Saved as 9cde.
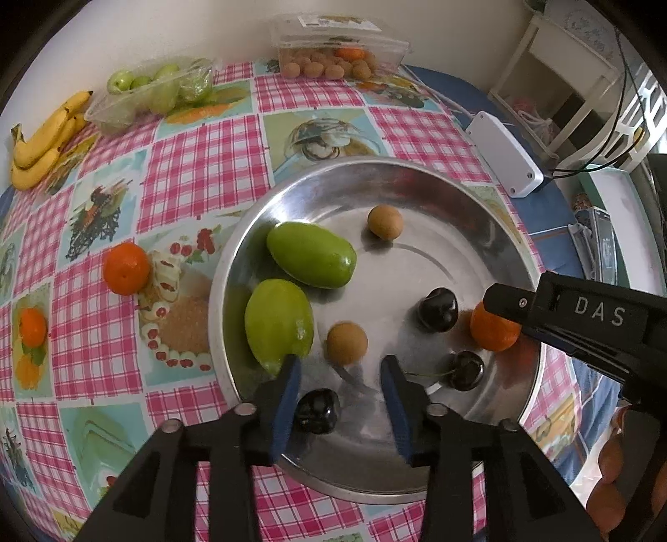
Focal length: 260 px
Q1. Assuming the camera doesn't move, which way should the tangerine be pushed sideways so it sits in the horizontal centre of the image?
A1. Right

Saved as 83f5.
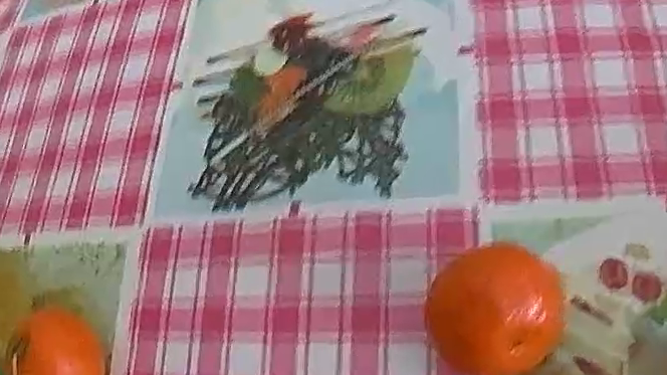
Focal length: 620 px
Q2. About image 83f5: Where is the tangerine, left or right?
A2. Right

